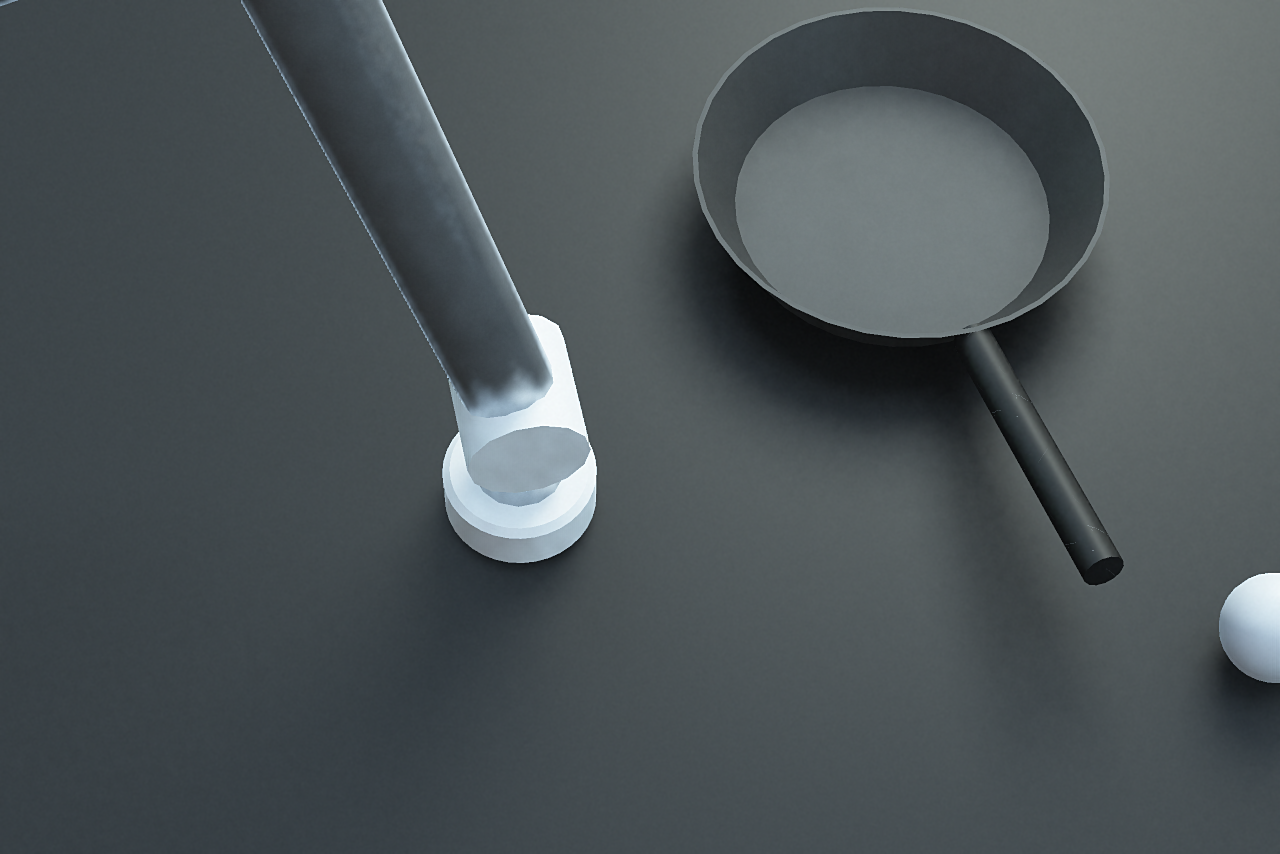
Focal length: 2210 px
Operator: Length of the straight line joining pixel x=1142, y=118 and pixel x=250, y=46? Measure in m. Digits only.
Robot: 0.5
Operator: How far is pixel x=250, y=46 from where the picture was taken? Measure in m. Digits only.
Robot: 1.4
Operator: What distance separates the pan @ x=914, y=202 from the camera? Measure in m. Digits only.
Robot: 1.3
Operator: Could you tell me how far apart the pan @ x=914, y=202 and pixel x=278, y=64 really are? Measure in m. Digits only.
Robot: 0.5
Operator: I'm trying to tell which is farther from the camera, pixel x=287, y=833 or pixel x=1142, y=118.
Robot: pixel x=1142, y=118
